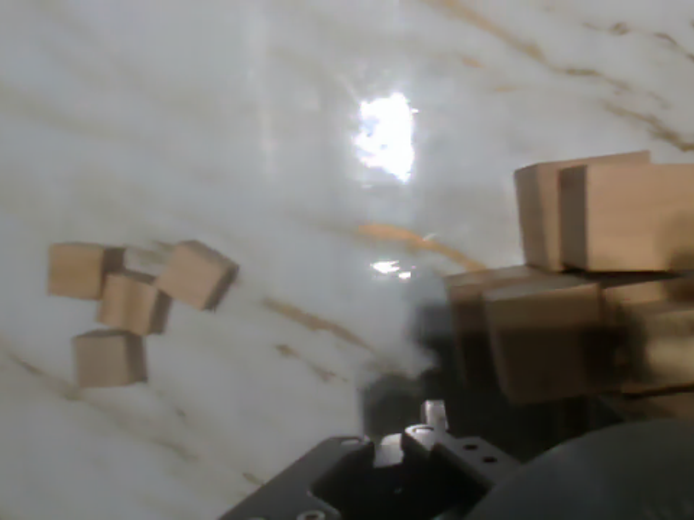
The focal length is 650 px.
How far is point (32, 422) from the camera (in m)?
0.404
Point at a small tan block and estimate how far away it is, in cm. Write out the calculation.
Pixel: (83, 262)
Edge pixels: (47, 267), (108, 273)
Apparent span = sqrt((108 - 47)**2 + (273 - 267)**2) = 61 px
Actual span ~ 3.4 cm
Distance from the camera = focal length * actual span / apparent span = 650 * 3.4 / 61 = 36.2 cm
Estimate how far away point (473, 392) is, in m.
0.406
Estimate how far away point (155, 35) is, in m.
0.387
